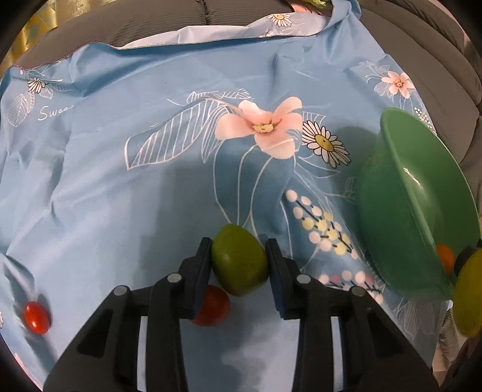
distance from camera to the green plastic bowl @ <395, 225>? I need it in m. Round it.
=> 0.09 metres
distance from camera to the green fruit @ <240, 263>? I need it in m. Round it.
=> 0.09 metres
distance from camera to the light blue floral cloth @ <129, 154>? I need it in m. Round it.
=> 0.12 metres
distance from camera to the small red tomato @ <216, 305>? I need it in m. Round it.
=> 0.09 metres
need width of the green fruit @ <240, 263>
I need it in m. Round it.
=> 0.03 metres
